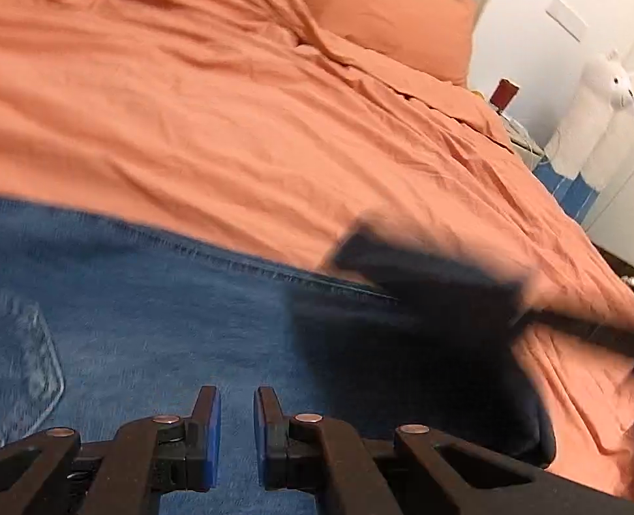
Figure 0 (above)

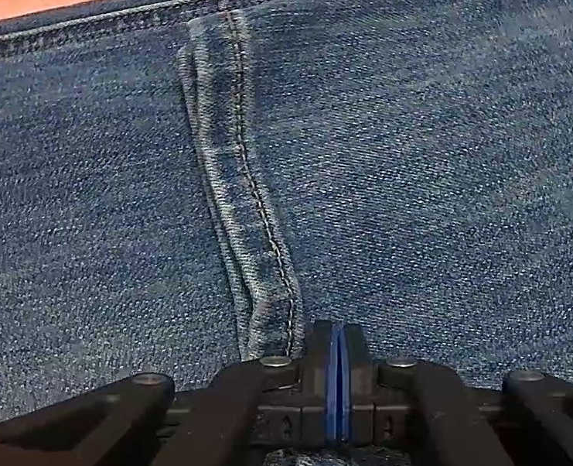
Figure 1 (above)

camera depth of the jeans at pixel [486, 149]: 16 cm
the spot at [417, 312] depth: 15 cm
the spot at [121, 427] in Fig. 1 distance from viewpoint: 8 cm
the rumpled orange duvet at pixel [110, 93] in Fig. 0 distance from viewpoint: 51 cm
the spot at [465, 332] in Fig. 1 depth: 14 cm
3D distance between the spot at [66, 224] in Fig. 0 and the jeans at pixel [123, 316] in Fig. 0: 9 cm
